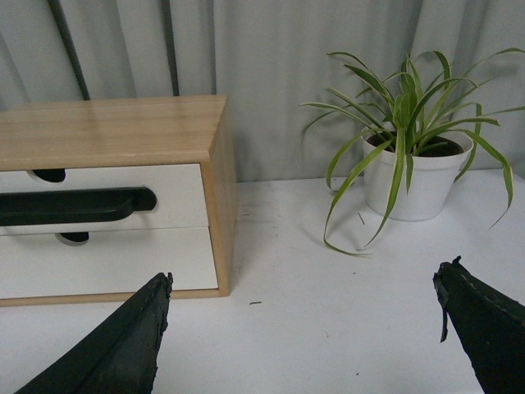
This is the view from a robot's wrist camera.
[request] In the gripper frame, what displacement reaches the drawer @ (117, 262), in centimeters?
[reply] left by 18.7, down by 19.5, forward by 23.2
